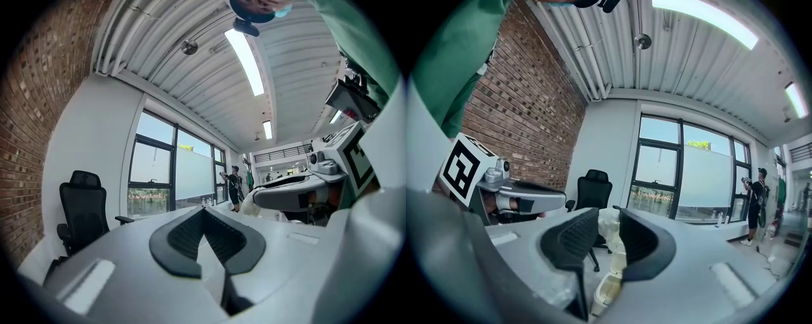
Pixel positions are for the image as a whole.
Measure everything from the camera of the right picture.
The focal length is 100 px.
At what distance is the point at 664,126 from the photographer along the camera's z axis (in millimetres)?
1817

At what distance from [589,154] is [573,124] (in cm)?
60.6

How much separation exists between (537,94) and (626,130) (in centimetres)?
141.9

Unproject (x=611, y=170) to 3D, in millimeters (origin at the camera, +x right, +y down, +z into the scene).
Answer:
(12, 144, 1561)

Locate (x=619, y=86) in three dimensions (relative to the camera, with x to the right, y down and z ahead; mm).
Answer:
(187, -1591, 1668)

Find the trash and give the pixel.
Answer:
[608,231]

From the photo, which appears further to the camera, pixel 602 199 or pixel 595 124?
pixel 595 124

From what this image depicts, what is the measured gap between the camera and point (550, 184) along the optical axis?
4.218 ft

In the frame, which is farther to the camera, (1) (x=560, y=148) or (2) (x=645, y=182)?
(2) (x=645, y=182)

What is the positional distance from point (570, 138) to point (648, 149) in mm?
1476

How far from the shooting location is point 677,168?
1.603 meters

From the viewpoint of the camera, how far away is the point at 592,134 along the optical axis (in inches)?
68.54

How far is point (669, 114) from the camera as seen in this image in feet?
5.603

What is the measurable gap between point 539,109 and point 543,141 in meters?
0.397

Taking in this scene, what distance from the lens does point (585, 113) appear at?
1.859m

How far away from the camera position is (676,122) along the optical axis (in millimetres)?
1761

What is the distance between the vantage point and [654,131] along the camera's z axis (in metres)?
1.833

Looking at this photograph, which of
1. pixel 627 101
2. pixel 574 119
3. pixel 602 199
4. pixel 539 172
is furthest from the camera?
pixel 627 101
